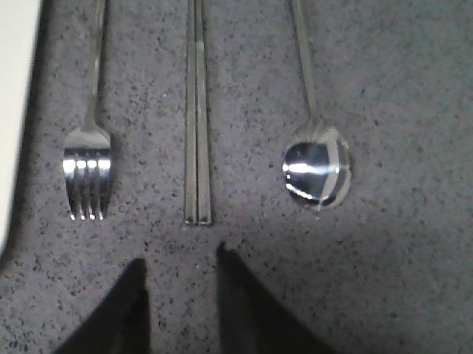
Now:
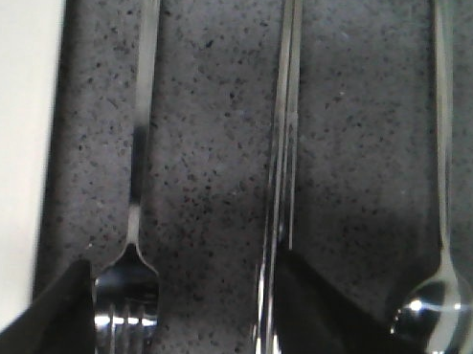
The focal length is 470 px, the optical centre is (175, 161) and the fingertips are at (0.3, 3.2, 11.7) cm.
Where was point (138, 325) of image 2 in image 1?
[96, 169]
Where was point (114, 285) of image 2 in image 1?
[78, 146]
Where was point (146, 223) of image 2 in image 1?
[102, 118]
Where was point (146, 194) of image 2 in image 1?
[102, 100]
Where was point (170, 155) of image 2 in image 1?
[118, 75]
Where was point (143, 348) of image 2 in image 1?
[100, 189]
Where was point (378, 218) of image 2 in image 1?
[269, 104]
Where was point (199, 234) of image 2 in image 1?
[141, 122]
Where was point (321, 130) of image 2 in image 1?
[222, 54]
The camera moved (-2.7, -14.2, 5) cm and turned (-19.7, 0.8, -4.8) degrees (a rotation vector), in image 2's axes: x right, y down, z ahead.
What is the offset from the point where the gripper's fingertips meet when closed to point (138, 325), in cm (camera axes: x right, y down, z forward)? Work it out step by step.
Same point in image 1: (96, 169)
Lens distortion: small
With the camera's turn undone = (96, 169) rotated by (19.7, -0.8, 4.8) degrees = (91, -6)
Shift in y = -6 - 325 = -331 px
Pixels from centre = -6 - 161 = -167 px
Depth = (focal length · move down - pixels from centre · move ahead) / shift = (470 · (-14.2) - (-167) · 5) / (-331) = (-6674 - (-835)) / (-331) = -5839 / (-331) = 17.6 cm
Right of the camera = (x - centre x) · depth / focal length = (138 - 175) · 17.6 / 470 = -1.4 cm
Down from the camera = (y - centre y) · depth / focal length = (325 - 161) · 17.6 / 470 = 6.1 cm
From the fingertips = (right, down, depth) - fingertips = (-1.4, 6.1, 17.6) - (0.3, 3.2, 11.7) = (-1.7, 2.9, 5.9) cm
Is that point where the fingertips would close? no
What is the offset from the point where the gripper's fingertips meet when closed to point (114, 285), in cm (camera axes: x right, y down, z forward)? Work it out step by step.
Same point in image 1: (78, 146)
Lens distortion: small
With the camera's turn undone = (78, 146) rotated by (19.7, -0.8, 4.8) degrees = (72, -34)
Shift in y = -34 - 285 = -319 px
Pixels from centre = -34 - 161 = -195 px
Depth = (focal length · move down - pixels from centre · move ahead) / shift = (470 · (-14.2) - (-195) · 5) / (-319) = (-6674 - (-975)) / (-319) = -5699 / (-319) = 17.9 cm
Right of the camera = (x - centre x) · depth / focal length = (114 - 175) · 17.9 / 470 = -2.3 cm
Down from the camera = (y - centre y) · depth / focal length = (285 - 161) · 17.9 / 470 = 4.7 cm
From the fingertips = (right, down, depth) - fingertips = (-2.3, 4.7, 17.9) - (0.3, 3.2, 11.7) = (-2.6, 1.5, 6.2) cm
Is that point where the fingertips would close? no
